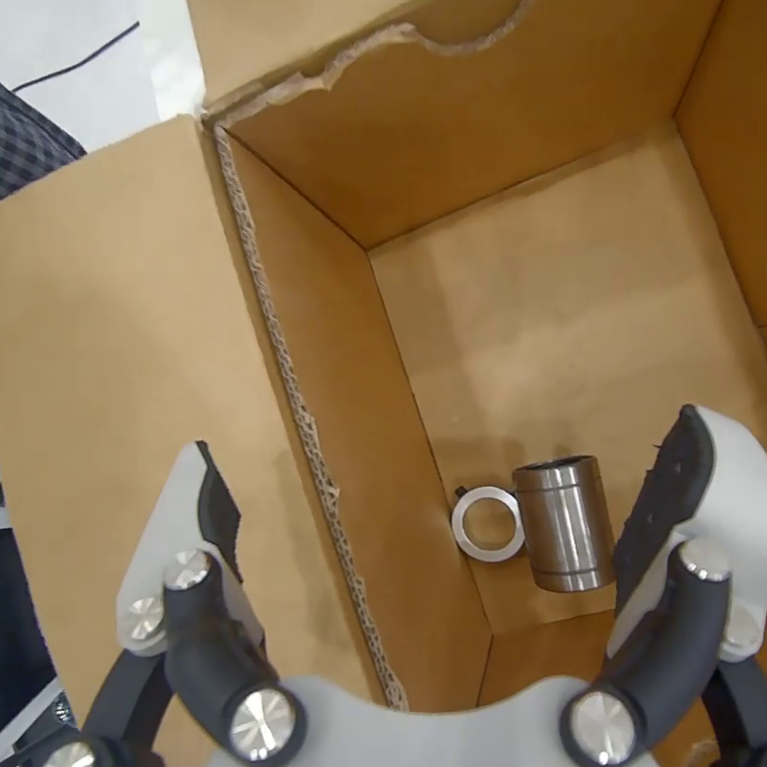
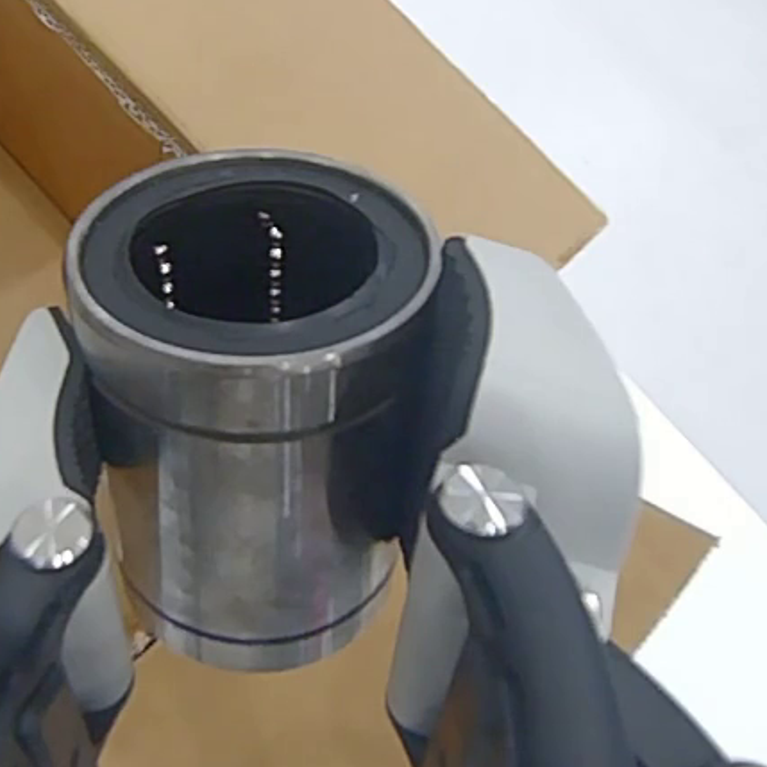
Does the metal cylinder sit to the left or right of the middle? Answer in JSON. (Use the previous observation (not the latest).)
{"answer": "right"}
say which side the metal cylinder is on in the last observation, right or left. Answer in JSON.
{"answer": "left"}
